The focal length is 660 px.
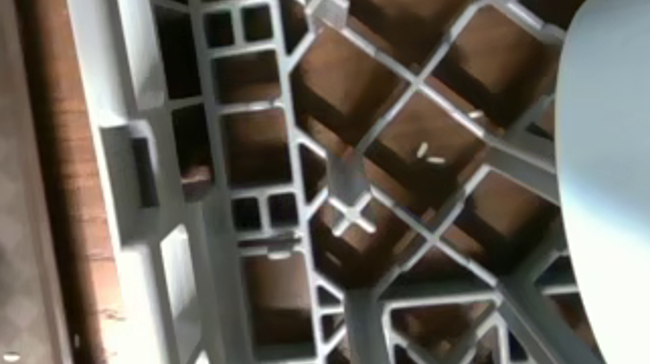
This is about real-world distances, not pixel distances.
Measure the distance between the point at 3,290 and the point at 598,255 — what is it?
22.5 centimetres

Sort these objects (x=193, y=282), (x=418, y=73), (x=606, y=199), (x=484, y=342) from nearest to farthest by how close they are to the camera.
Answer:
(x=606, y=199)
(x=193, y=282)
(x=418, y=73)
(x=484, y=342)

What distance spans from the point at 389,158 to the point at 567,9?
7.6 centimetres

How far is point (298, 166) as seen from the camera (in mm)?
238

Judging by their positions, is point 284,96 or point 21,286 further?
point 21,286

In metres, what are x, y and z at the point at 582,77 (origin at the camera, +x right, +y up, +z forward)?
(0.054, 0.022, 0.154)

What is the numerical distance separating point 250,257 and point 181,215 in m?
0.069

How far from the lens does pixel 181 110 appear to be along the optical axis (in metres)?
0.231

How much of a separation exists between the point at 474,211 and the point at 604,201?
11.1 cm

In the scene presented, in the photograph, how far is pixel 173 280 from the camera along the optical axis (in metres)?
0.173

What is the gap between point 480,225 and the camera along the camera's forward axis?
0.255 metres

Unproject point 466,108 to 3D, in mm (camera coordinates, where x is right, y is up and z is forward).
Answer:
(49, 26, 247)

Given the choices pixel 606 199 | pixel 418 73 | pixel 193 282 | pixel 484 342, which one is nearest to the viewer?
pixel 606 199

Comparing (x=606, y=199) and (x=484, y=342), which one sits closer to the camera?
(x=606, y=199)

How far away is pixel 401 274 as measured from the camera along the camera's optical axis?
0.816 feet

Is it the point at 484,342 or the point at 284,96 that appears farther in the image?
the point at 484,342

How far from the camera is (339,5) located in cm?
15.8

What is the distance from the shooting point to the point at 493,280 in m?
0.241

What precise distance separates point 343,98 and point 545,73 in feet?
0.226

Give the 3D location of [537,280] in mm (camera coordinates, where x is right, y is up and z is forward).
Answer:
(73, -35, 246)

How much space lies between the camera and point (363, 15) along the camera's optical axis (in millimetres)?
244

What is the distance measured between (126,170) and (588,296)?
108 mm

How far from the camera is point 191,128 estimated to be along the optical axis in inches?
9.31
